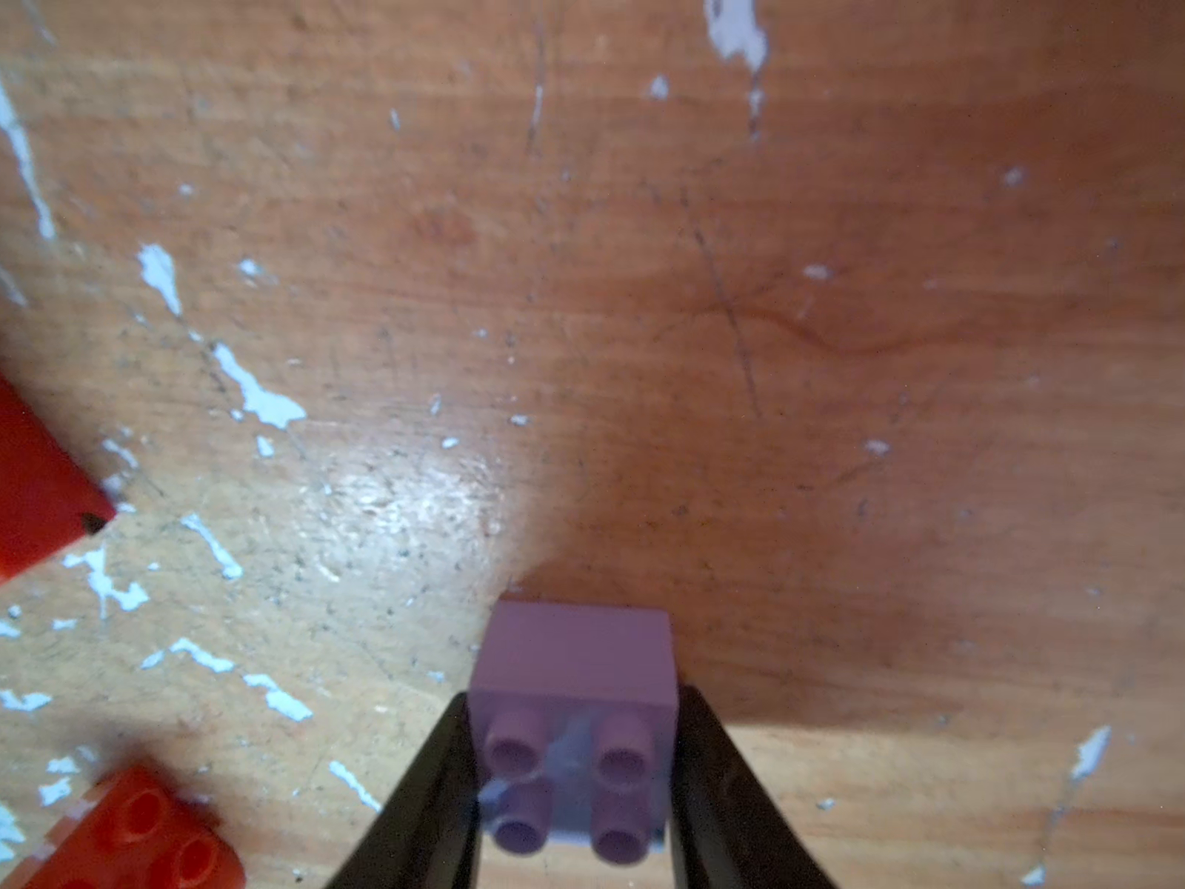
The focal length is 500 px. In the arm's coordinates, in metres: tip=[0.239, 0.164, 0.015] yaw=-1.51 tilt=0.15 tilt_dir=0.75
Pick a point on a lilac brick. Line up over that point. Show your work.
Lilac brick: at (572, 696)
Spot straight below the gripper: (578, 718)
Gap right in the image: about 0.001 m
Gap up in the image: about 0.018 m
Image right, in the arm's axes = (cos(yaw), sin(yaw)) = (cos(-1.51), sin(-1.51)) = (0.061, -0.998)
Image up, in the arm's axes = (-sin(yaw), cos(yaw)) = (0.998, 0.061)
Move = gap right * image right + gap up * image up = 0.001 * (0.061, -0.998) + 0.018 * (0.998, 0.061) = (0.018, 0.000) m
New position = tip + move = (0.239, 0.164) + (0.018, 0.000) = (0.257, 0.164) m
Distance to move = sqrt(0.018^2 + 0.000^2) = 0.018 m
Already lined up (within 0.02 m)? 0.018 < 0.02, so yes
